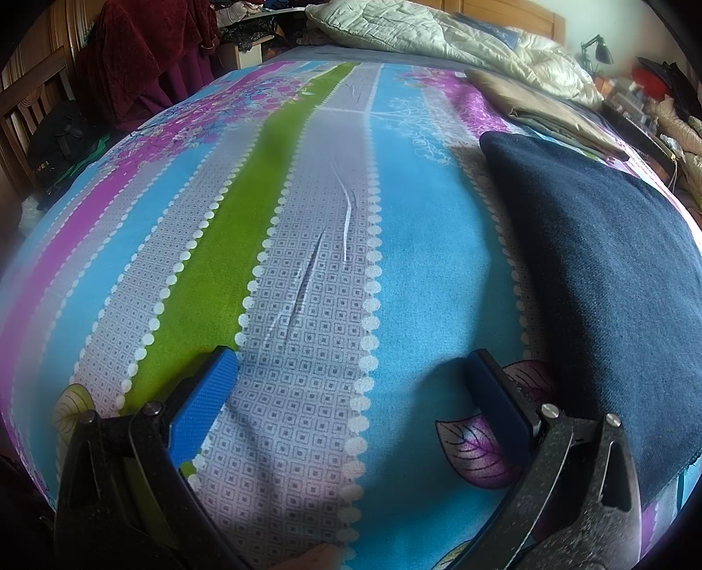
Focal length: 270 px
**Question:** Range to the folded tan cloth at <544, 109>?
1. 4.1 inches
2. 6.7 inches
3. 11.1 inches
**Answer:** 3. 11.1 inches

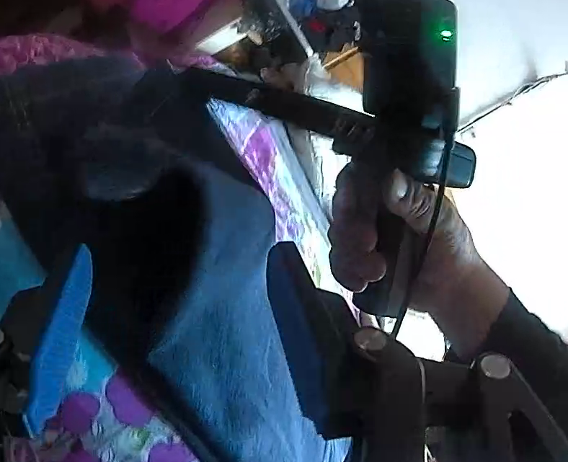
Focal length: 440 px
**Question:** Range to the spot at <392, 241>?
1. 5.9 inches
2. 11.3 inches
3. 21.8 inches
**Answer:** 2. 11.3 inches

